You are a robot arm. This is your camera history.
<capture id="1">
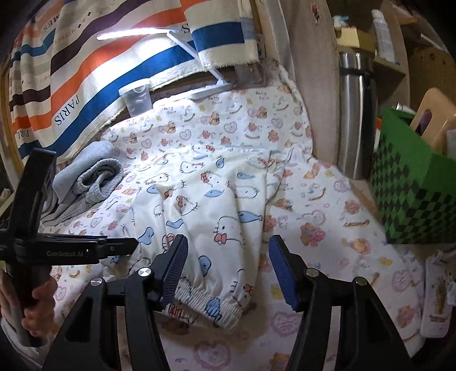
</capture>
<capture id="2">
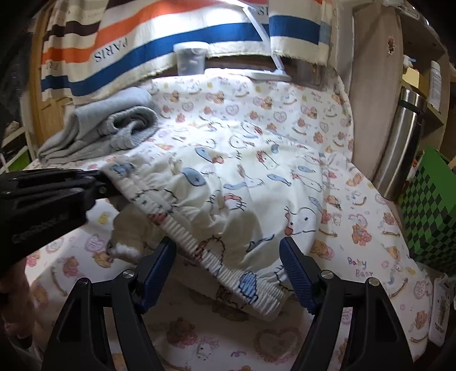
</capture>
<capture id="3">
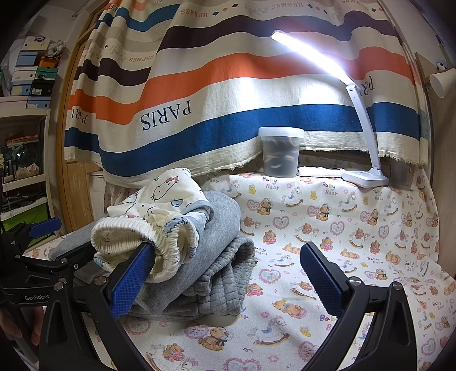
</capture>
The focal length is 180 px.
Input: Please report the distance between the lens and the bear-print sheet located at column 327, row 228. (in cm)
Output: Roughly 34.2 cm from the viewpoint.
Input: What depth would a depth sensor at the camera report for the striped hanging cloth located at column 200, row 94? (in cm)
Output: Estimated at 30.3 cm.
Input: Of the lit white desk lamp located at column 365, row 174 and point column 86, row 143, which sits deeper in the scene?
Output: Point column 86, row 143 is further.
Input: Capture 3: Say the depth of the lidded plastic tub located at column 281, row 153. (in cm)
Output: Roughly 34.2 cm from the viewpoint.
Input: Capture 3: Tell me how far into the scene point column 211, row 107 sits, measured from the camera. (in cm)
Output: It's about 30.8 cm away.
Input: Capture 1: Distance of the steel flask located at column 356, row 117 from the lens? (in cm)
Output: I'd say 21.6 cm.
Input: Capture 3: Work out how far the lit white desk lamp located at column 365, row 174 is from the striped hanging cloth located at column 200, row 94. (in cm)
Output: They're about 40.9 cm apart.
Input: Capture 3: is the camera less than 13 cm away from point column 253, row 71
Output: no
